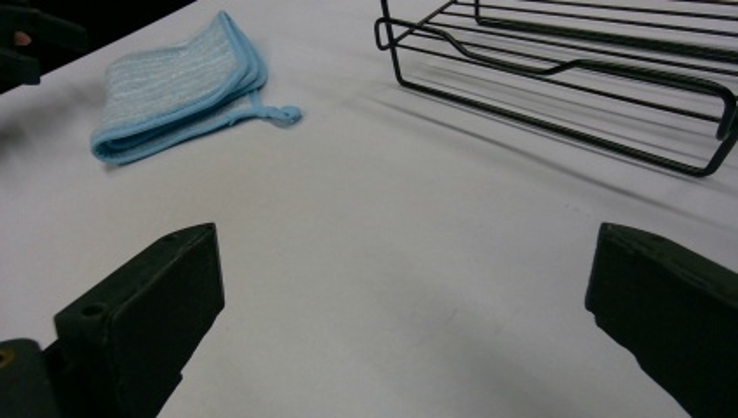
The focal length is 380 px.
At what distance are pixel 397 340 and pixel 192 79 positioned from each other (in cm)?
29.8

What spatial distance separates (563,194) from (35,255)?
32.7cm

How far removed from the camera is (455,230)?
0.192 m

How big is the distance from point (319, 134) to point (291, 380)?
17.0 centimetres

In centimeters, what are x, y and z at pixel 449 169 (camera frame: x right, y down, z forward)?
(4.8, -2.4, 22.2)

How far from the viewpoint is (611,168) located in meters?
0.197

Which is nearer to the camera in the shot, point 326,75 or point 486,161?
point 486,161

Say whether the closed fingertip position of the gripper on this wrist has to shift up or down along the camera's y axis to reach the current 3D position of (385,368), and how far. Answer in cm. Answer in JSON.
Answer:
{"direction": "down", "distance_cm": 5.6}

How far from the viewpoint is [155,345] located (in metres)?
0.066

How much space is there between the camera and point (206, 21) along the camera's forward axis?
502 mm

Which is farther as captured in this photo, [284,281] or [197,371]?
[284,281]

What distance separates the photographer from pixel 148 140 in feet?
1.002

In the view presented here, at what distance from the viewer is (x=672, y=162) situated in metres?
0.188

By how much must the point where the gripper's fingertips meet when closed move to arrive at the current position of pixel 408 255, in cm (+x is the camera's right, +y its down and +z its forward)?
(1.1, 1.4, 7.6)

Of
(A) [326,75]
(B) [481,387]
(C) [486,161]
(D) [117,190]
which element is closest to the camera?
(B) [481,387]

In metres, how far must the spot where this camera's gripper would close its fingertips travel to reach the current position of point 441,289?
0.070

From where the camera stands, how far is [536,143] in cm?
22.1

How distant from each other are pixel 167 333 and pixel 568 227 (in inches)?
6.81

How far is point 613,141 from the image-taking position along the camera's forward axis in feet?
0.679

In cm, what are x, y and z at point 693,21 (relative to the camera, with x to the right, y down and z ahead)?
(23.2, -13.4, 26.7)

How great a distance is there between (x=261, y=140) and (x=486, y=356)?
0.215 metres

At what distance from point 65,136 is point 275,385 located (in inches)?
13.83

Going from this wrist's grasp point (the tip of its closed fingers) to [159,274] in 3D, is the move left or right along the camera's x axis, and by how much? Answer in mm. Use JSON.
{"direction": "left", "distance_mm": 46}

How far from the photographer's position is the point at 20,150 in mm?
358

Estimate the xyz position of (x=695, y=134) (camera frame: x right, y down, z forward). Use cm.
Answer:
(17.5, -4.0, 19.9)

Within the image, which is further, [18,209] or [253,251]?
[18,209]

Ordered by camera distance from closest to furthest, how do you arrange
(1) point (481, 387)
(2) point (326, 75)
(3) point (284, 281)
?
(1) point (481, 387)
(3) point (284, 281)
(2) point (326, 75)
